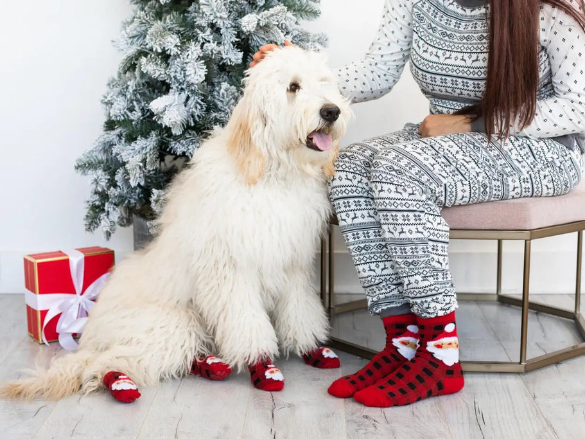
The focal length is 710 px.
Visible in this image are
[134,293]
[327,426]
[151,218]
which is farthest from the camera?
[151,218]

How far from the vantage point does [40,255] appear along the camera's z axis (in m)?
2.32

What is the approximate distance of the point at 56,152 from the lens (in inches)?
110

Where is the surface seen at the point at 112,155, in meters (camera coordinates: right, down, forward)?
(-0.59, -0.21, 2.34)

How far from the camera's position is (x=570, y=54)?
184 cm

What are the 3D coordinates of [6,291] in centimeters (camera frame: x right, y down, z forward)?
(-113, 28, 283)

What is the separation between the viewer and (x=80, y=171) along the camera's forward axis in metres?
2.41

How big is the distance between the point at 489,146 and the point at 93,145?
1290 millimetres

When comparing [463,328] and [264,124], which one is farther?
[463,328]

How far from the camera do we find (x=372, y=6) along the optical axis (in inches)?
104

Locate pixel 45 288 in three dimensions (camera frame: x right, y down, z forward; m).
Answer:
(-0.78, 0.22, 2.25)

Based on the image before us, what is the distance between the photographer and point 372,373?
6.07ft

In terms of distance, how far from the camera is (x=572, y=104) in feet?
6.11

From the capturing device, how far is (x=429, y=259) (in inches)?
69.9

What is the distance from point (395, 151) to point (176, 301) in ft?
2.39

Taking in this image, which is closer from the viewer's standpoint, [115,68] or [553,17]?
[553,17]

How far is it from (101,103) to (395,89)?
3.54 ft

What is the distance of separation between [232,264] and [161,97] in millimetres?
642

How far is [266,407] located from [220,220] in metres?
0.48

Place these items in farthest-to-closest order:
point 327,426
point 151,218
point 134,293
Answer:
1. point 151,218
2. point 134,293
3. point 327,426

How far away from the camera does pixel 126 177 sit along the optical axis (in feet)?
7.60

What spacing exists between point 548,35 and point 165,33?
1104 mm

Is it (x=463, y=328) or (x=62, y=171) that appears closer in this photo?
(x=463, y=328)
